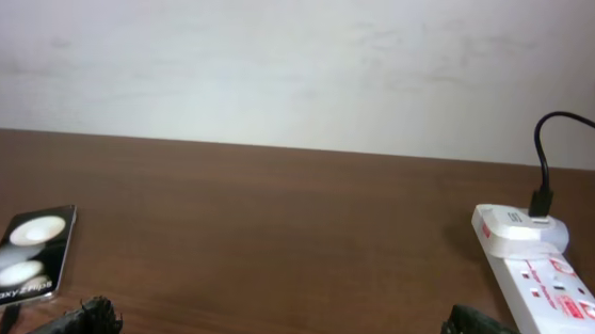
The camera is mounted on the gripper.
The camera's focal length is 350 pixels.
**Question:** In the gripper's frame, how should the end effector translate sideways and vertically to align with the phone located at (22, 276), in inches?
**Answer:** Left 10.1 inches / down 5.7 inches

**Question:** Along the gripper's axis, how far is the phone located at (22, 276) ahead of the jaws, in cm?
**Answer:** About 19.7 centimetres

